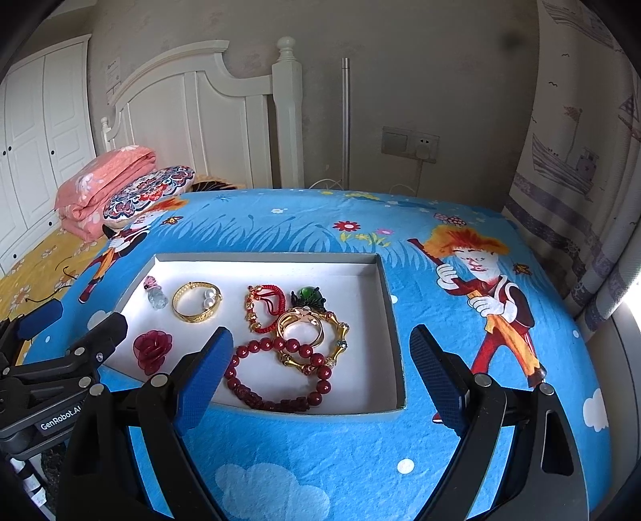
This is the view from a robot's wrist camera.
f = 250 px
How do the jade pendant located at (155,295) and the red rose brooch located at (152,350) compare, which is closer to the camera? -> The red rose brooch is closer.
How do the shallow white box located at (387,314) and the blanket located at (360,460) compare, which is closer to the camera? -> The blanket is closer.
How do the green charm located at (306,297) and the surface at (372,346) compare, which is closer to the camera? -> The surface at (372,346) is closer.
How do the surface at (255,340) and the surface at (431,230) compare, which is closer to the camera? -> The surface at (255,340) is closer.
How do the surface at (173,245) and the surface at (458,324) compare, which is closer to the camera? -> The surface at (458,324) is closer.
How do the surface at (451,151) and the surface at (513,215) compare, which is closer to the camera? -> The surface at (513,215) is closer.
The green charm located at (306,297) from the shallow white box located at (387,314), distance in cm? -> Close to 8.2 centimetres.
